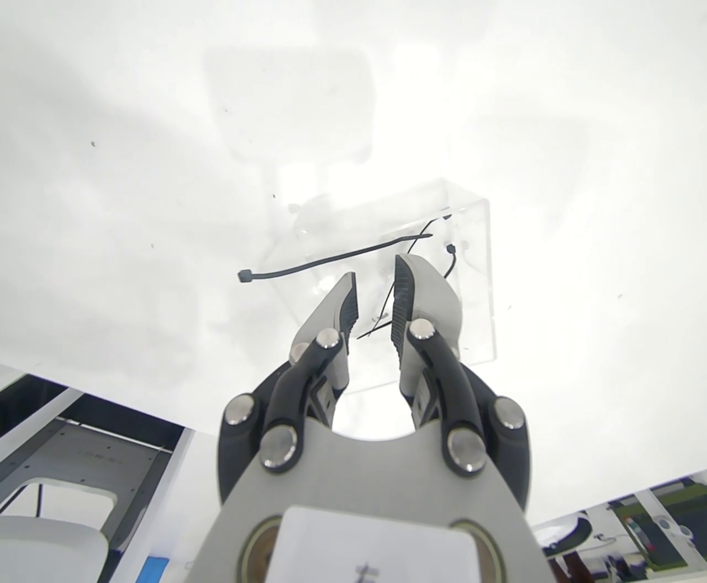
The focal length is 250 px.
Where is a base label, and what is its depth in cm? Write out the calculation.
Position in the image: (375, 543)
Edge pixels: (275, 544), (475, 544)
Apparent span = 475 - 275 = 200 px
True span: about 3.8 cm
Distance = focal length * true span / apparent span = 250 * 3.8 / 200 = 4.8 cm
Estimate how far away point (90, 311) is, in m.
0.156
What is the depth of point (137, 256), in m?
0.140
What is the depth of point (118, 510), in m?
0.448
